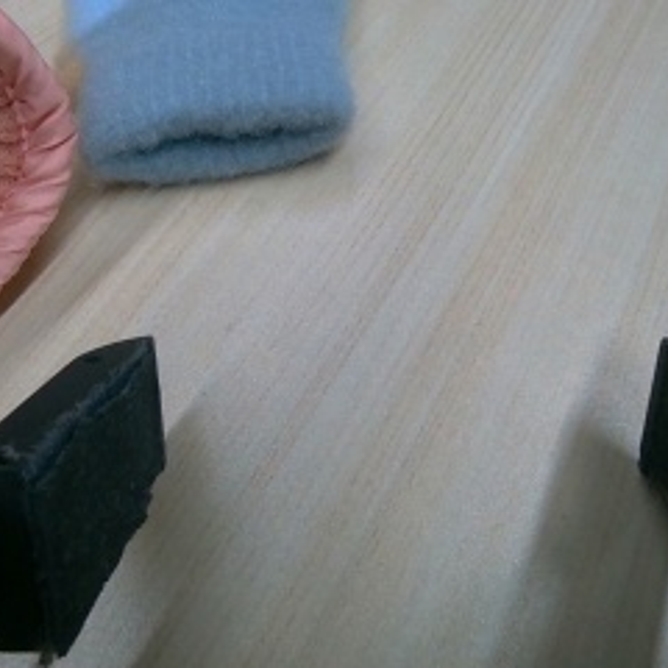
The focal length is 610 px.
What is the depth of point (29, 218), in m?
0.107
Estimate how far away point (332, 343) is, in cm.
11.3
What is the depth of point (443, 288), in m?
0.119
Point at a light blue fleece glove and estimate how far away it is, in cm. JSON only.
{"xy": [212, 87], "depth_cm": 11.9}
